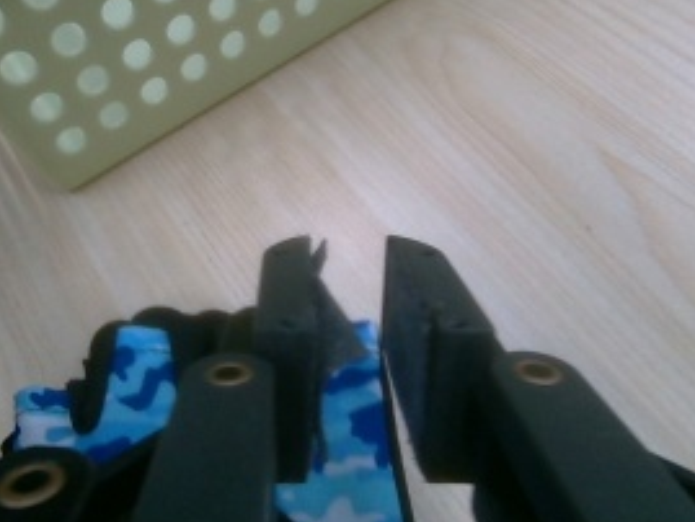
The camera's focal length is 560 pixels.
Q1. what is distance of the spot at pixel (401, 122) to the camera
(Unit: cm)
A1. 19.1 centimetres.

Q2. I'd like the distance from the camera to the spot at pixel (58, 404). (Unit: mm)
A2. 119 millimetres.

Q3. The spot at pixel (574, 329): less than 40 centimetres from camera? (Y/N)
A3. Y.

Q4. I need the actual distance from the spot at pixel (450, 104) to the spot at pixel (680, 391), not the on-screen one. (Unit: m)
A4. 0.108 metres.

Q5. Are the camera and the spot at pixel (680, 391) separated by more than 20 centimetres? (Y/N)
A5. N.

